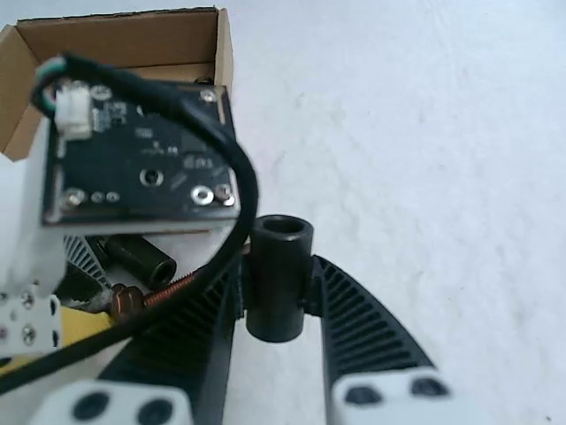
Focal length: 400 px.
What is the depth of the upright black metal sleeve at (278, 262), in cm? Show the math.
True size ≈ 4.3 cm
Edges: (266, 341), (286, 215)
Apparent size = √((286 − 266)² + (341 − 215)²) = 128 px
Distance from the camera = focal length × true size ÷ apparent size = 400 × 4.3 ÷ 128 = 13.4 cm
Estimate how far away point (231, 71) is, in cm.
29.6
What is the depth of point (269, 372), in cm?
18.4
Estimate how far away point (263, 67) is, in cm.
32.5
